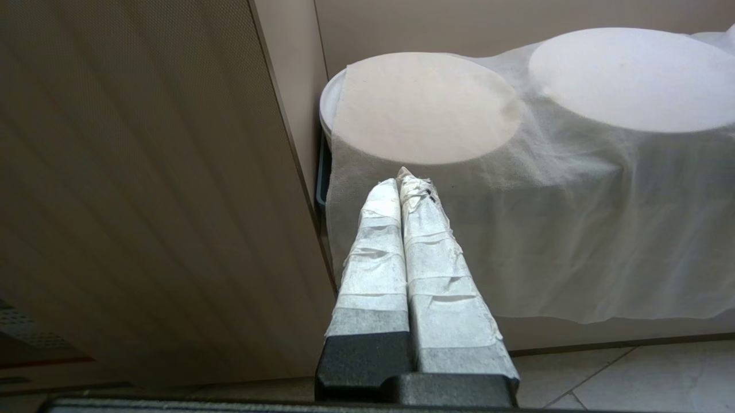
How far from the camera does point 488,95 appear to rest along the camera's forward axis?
451 mm

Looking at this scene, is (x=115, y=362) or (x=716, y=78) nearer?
(x=716, y=78)

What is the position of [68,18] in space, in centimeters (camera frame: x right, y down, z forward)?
(-19.2, -12.3, 23.4)

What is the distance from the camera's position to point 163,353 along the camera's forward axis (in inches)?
23.19

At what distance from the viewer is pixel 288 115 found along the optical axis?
0.993ft

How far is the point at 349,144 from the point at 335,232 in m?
0.096

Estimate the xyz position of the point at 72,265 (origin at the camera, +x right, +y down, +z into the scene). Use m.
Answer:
(-0.337, 0.064, 0.417)

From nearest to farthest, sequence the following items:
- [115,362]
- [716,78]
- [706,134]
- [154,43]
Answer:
[154,43] < [706,134] < [716,78] < [115,362]

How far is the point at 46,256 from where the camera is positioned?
40.2cm

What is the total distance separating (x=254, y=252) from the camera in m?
0.412

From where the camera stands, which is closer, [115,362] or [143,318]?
[143,318]

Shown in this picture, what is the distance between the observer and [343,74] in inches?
19.33

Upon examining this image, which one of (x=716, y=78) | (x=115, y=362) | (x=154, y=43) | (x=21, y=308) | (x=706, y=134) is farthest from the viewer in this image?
(x=115, y=362)

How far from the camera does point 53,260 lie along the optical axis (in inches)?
16.11

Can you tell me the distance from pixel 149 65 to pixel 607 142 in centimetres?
43.2

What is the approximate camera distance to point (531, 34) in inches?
23.59

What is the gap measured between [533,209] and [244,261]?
0.327 m

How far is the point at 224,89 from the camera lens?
10.74 inches

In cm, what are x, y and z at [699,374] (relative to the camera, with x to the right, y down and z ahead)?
(59.3, 29.6, 65.9)

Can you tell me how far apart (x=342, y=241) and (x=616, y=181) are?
304mm

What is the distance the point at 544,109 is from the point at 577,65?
0.097 meters

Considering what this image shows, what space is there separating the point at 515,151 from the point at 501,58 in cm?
22.0

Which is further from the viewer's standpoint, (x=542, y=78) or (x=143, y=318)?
(x=143, y=318)
